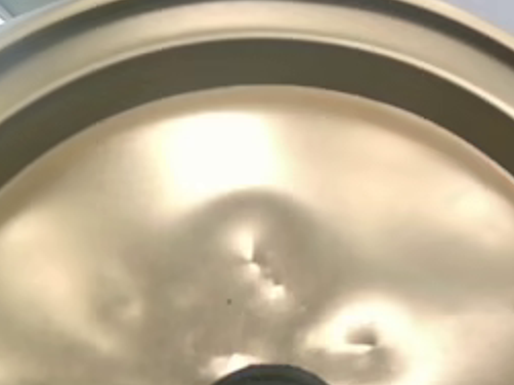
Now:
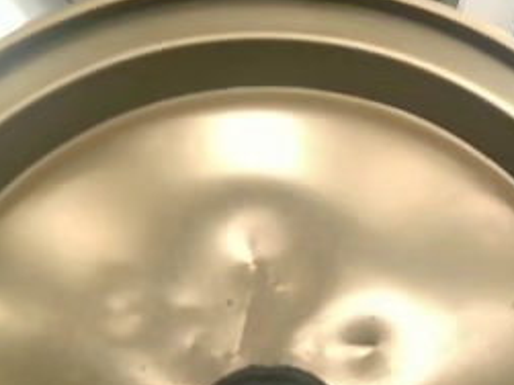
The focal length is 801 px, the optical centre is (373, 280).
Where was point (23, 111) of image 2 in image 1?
moved
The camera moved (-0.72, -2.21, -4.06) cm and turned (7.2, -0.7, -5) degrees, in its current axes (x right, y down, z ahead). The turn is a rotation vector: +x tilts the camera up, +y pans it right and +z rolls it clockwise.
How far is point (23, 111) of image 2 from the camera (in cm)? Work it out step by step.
Same point in image 1: it moved, so can't triangulate
Depth ~ 14.6 cm
